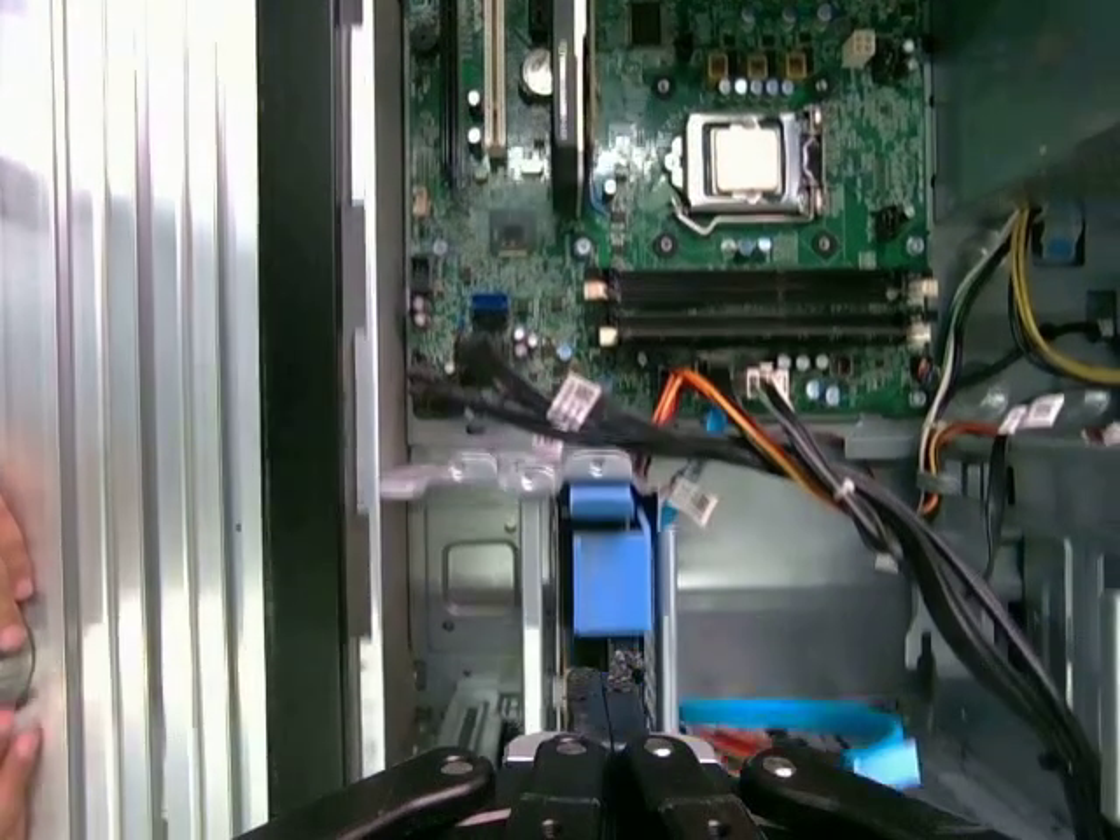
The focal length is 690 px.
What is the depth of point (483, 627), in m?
0.336
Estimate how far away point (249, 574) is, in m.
0.338
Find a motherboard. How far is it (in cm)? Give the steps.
Pixel: (658, 184)
Edge pixels: (410, 208), (926, 208)
Size in pixels = 926 - 410 = 516 px
True size ≈ 24.3 cm
Distance from the camera = focal length × true size / size in pixels = 690 × 24.3 / 516 = 32.5 cm
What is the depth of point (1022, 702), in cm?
21.6
